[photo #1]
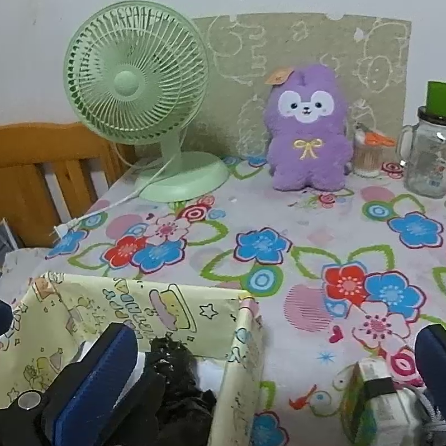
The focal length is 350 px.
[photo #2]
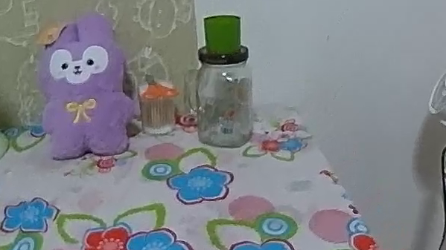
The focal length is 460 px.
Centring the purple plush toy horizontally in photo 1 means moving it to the left.
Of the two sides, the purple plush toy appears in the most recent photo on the left.
